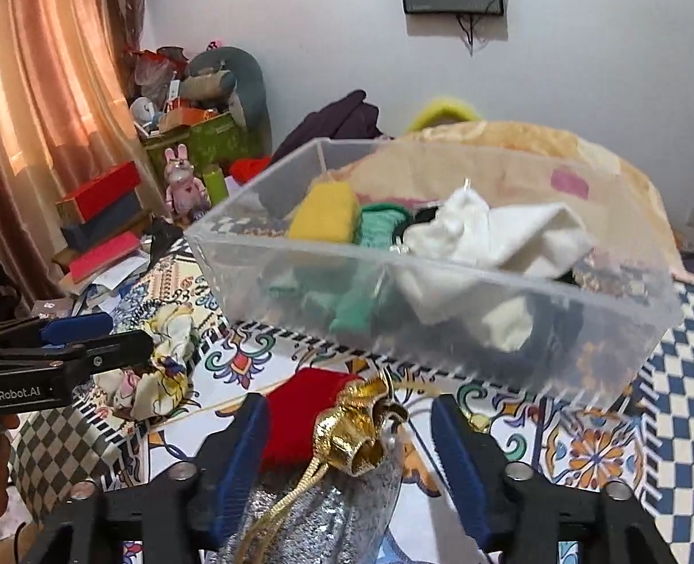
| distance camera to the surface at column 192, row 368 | 21.4 centimeters. |
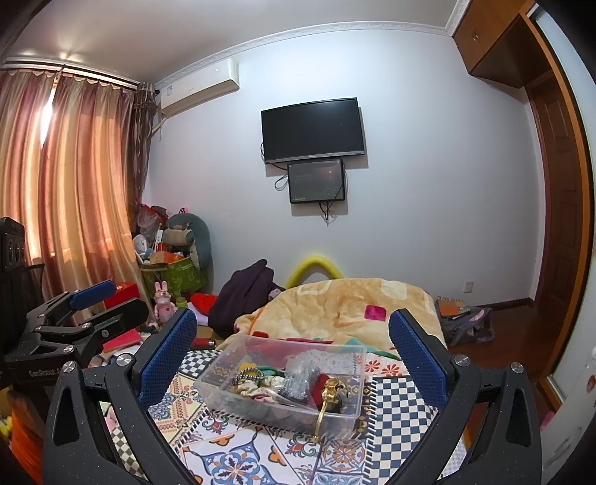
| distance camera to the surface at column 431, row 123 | 129.4 centimeters. |
